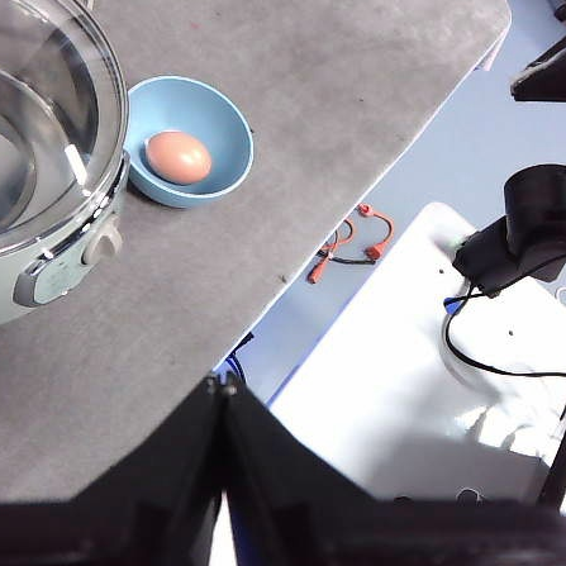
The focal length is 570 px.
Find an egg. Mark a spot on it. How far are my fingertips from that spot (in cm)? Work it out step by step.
Where the fingertips would meet: pixel (220, 390), depth ≈ 13.3 cm
Egg: pixel (179, 158), depth ≈ 49.1 cm
Forward = object depth - fingertip depth = 49.1 - 13.3 = 35.8 cm
Right of the fingertips ≈ -3.6 cm
Down from the fingertips ≈ -12.6 cm
Distance = √(forward² + right² + down²) = √(35.8² + (-3.6)² + (-12.6)²) = 38.1 cm
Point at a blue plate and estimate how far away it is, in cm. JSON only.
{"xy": [165, 103], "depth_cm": 50.9}
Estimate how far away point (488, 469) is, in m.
0.497
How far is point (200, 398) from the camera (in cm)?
11.4
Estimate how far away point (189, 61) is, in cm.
58.3
